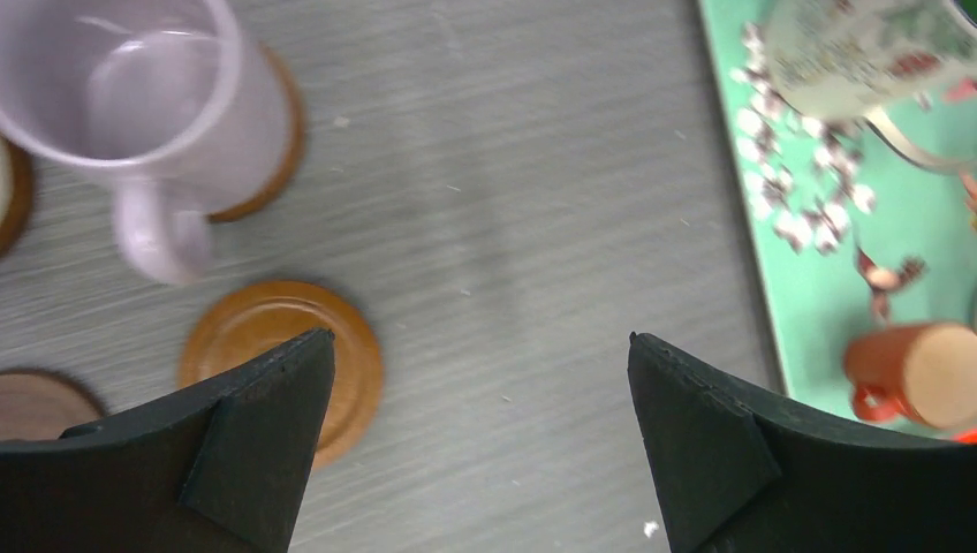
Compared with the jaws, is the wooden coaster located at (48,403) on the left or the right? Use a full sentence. The side of the gripper that the wooden coaster located at (48,403) is on is the left.
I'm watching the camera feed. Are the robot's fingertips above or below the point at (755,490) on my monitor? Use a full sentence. In the photo, the robot's fingertips are above the point at (755,490).
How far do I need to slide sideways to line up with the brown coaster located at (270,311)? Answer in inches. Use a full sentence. Measured left/right from the fingertips, the brown coaster located at (270,311) sits 4.7 inches left.
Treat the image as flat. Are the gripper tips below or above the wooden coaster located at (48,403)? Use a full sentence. The gripper tips appear above the wooden coaster located at (48,403) in the image.
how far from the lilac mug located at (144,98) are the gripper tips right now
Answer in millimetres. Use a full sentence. From the end effector fingertips to the lilac mug located at (144,98) it is 203 millimetres.
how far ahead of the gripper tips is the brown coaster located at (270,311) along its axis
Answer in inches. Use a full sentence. Along the gripper's pointing direction, the brown coaster located at (270,311) lies ahead of the fingertips by 3.2 inches.
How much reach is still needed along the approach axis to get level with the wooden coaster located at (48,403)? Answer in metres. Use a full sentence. Counting only the direction the gripper points, the wooden coaster located at (48,403) is ahead of the jaw tips by 0.035 metres.
